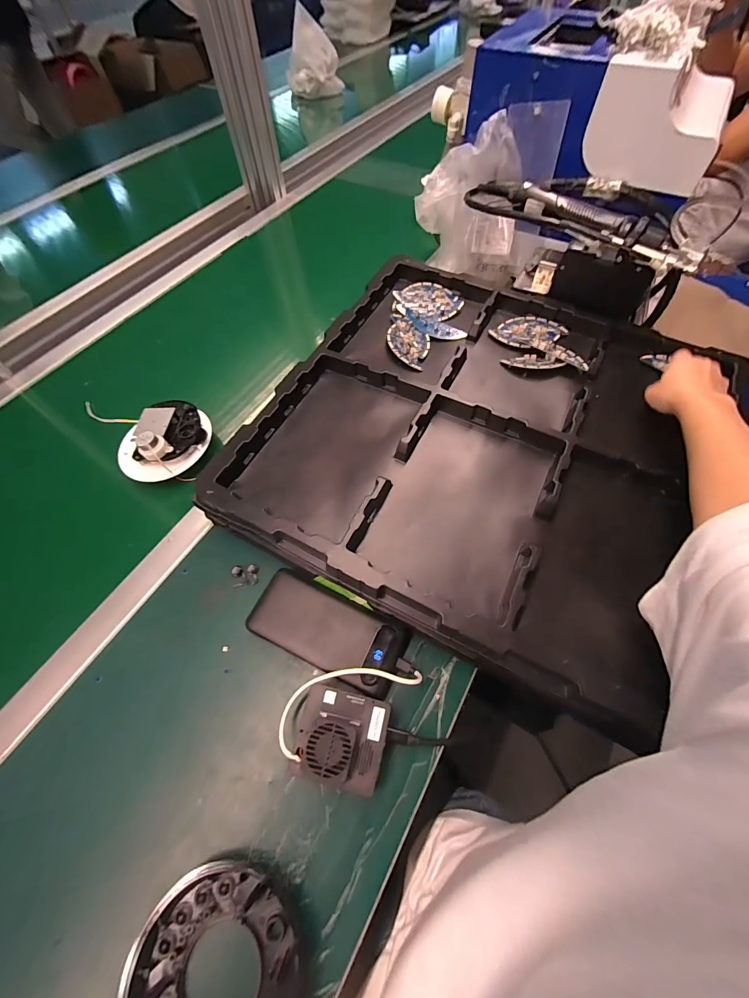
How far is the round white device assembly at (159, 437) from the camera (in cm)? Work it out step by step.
Edges: (121, 441), (211, 441)
Actual size ≈ 12.1 cm
Size in the image = 211 − 121 = 90 px
Focal length ≈ 370 px
Distance = focal length × actual size ÷ size in the image = 370 × 12.1 ÷ 90 = 49.7 cm
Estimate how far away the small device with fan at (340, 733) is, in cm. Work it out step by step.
Edges: (355, 693), (326, 784)
Actual size ≈ 8.6 cm
Size in the image = √((355 − 326)² + (784 − 693)²) = 96 px
Distance = focal length × actual size ÷ size in the image = 370 × 8.6 ÷ 96 = 33.1 cm
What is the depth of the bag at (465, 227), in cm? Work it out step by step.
Edges: (500, 110), (501, 285)
Actual size ≈ 28.0 cm
Size in the image = √((501 − 500)² + (285 − 110)²) = 175 px
Distance = focal length × actual size ÷ size in the image = 370 × 28.0 ÷ 175 = 59.2 cm
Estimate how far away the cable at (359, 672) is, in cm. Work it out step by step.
Edges: (284, 757), (419, 671)
Actual size ≈ 15.0 cm
Size in the image = √((419 − 284)² + (757 − 671)²) = 160 px
Distance = focal length × actual size ÷ size in the image = 370 × 15.0 ÷ 160 = 34.7 cm
